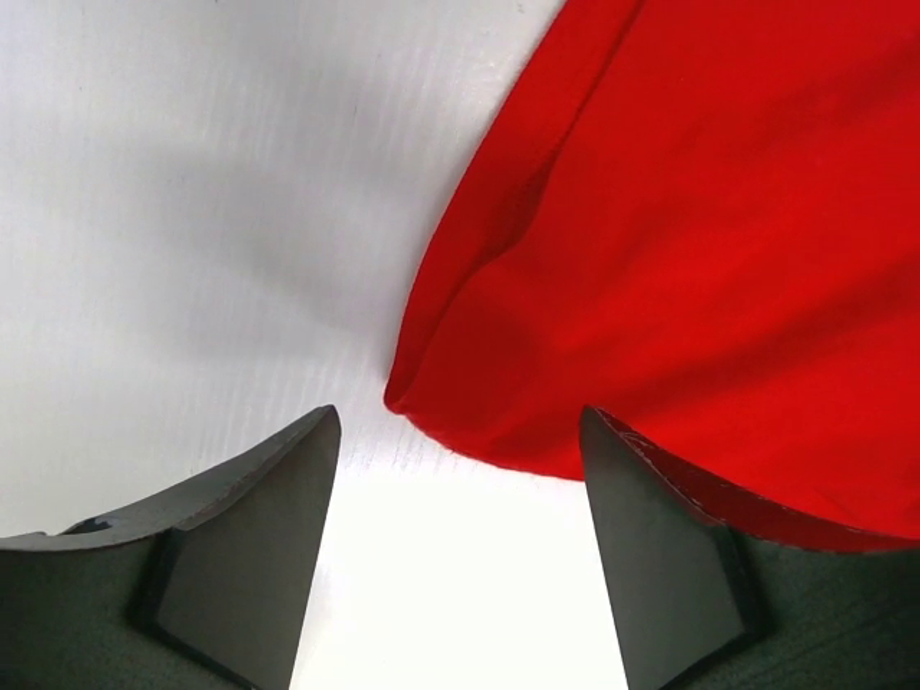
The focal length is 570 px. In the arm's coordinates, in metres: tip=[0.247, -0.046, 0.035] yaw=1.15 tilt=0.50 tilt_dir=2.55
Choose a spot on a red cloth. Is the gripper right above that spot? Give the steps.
Red cloth: at (676, 245)
Spot straight below the gripper: (450, 382)
Error right in the image: about 0.067 m
Error up in the image: about 0.040 m
Image right, in the arm's axes = (cos(yaw), sin(yaw)) = (cos(1.15), sin(1.15)) = (0.408, 0.913)
Image up, in the arm's axes = (-sin(yaw), cos(yaw)) = (-0.913, 0.408)
Move = error right * image right + error up * image up = 0.067 * (0.408, 0.913) + 0.040 * (-0.913, 0.408) = (-0.009, 0.077) m
New position = tip + move = (0.247, -0.046) + (-0.009, 0.077) = (0.238, 0.031) m
Distance to move = sqrt((-0.009)^2 + 0.077^2) = 0.078 m
Lined up (within 0.02 m)? 0.078 >= 0.02, so no
